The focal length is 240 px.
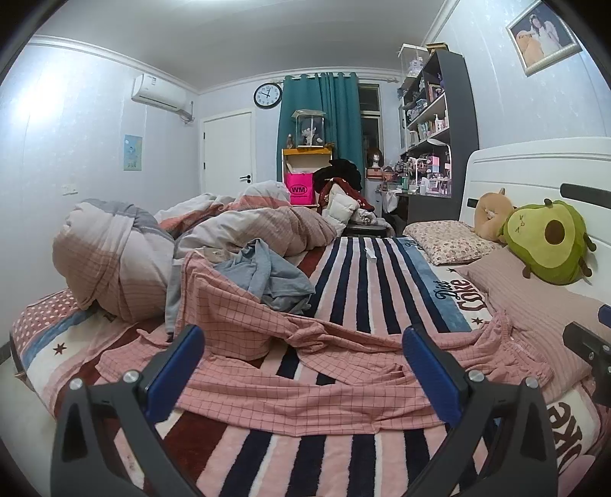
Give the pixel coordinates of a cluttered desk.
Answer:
(416, 190)

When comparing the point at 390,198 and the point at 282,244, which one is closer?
the point at 282,244

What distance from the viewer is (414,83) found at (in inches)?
67.28

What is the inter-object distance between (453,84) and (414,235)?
122.7cm

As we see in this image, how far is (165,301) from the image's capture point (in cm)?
48.2

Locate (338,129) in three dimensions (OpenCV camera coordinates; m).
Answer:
(0.439, -1.636, 2.662)

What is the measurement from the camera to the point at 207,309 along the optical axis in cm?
40.9

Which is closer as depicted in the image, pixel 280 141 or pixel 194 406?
pixel 194 406

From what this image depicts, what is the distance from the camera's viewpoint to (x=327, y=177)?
2.207 metres

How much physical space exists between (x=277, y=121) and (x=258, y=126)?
276 millimetres

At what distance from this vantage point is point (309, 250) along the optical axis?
3.734 feet

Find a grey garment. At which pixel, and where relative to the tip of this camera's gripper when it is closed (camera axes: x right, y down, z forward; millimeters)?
(267, 275), offset (-80, 5, 376)

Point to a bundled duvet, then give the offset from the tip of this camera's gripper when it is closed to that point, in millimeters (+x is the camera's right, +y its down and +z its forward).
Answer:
(114, 260), offset (-450, -28, 292)

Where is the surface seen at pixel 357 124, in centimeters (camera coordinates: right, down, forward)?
(68.7, -170.3, 259.7)

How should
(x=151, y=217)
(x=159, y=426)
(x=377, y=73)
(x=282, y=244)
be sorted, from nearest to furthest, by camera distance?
(x=159, y=426), (x=151, y=217), (x=282, y=244), (x=377, y=73)

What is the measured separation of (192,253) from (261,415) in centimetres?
33.2

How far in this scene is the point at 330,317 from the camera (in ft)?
1.875

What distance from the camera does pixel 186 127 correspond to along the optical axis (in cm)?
273.8

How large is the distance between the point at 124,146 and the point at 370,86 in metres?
3.154

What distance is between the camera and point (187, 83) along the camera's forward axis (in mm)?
2432
